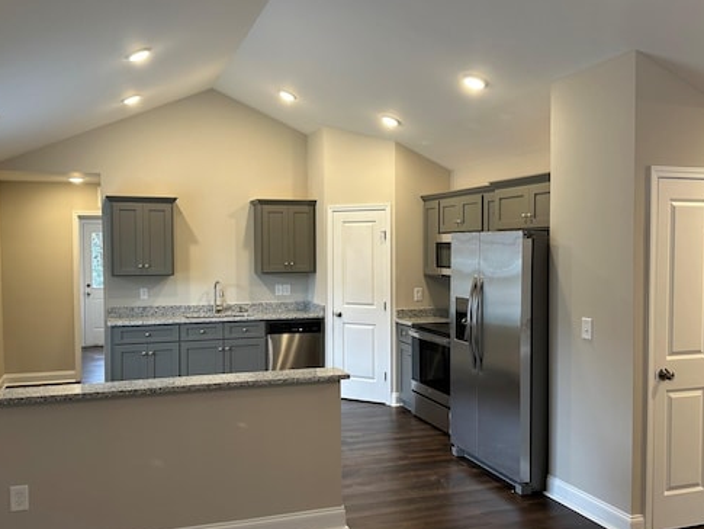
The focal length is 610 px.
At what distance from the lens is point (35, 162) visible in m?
6.33

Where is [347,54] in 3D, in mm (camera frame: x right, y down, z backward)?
(-39, -1652, -4830)

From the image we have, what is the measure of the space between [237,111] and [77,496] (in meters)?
5.08

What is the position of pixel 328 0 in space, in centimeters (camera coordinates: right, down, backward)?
(-16, -176, -409)

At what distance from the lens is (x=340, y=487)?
3.59m

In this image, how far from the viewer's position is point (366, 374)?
6700mm

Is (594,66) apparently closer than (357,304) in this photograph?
Yes

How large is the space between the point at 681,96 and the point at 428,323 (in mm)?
3277

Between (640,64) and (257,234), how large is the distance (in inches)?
178

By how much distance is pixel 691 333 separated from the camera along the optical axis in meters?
3.73

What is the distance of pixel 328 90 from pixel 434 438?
331 centimetres

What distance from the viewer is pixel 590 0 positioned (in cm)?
324

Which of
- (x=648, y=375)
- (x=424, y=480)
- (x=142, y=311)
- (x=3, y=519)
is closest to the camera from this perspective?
(x=3, y=519)

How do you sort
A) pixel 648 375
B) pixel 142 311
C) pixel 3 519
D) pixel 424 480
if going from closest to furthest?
pixel 3 519 → pixel 648 375 → pixel 424 480 → pixel 142 311

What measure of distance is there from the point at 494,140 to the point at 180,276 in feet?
12.3

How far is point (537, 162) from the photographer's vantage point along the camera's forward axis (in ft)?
17.5

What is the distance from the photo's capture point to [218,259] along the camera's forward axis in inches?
279

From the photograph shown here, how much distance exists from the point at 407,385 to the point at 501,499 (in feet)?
7.55

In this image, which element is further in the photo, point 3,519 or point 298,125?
point 298,125

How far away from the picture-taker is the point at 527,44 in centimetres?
382

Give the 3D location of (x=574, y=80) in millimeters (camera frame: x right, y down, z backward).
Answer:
(1420, -1178, -4014)

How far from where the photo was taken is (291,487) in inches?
137

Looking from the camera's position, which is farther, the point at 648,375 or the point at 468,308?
the point at 468,308
